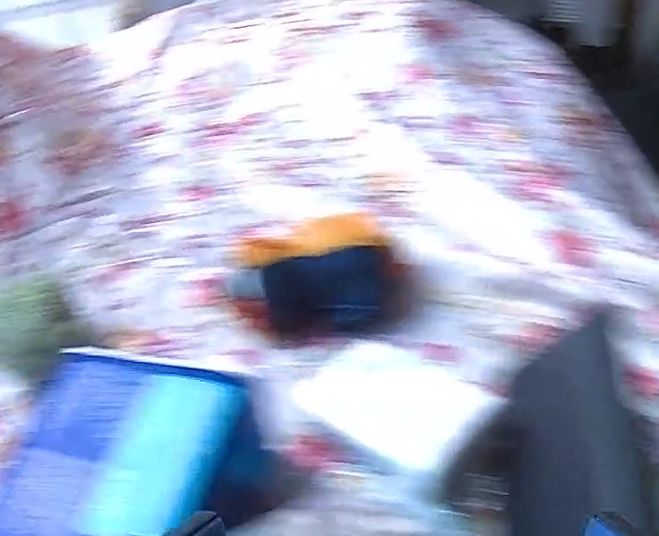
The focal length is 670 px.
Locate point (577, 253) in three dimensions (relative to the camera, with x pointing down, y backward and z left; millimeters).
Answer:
(-10, -357, -138)

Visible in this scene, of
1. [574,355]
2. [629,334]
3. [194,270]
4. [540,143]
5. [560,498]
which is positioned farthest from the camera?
[540,143]

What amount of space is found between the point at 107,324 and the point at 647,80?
96.7cm

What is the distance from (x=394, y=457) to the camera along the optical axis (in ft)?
0.788

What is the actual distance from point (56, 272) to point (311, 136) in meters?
0.203

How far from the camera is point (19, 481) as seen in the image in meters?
0.222

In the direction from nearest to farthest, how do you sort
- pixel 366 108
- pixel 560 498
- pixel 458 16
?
pixel 560 498 → pixel 366 108 → pixel 458 16

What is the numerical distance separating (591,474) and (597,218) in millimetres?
231

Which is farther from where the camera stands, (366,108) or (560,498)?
(366,108)

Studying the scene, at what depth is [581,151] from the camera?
469 mm

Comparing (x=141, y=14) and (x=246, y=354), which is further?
(x=141, y=14)

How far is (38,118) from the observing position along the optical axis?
1.568 feet

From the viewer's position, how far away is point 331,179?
0.438 metres

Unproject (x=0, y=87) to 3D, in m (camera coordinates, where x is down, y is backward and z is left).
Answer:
(-0.148, -0.470, 0.260)

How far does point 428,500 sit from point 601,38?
919 millimetres

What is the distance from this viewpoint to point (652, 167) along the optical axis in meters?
0.586

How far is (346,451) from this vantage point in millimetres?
281

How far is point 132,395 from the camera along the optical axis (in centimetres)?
24.7

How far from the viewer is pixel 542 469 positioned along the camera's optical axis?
0.220m

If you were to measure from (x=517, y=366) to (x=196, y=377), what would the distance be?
0.130m

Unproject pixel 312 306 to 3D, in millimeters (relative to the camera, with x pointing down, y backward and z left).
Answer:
(19, -338, 8)

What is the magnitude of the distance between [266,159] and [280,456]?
0.243 metres

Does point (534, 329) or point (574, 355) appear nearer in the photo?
point (574, 355)
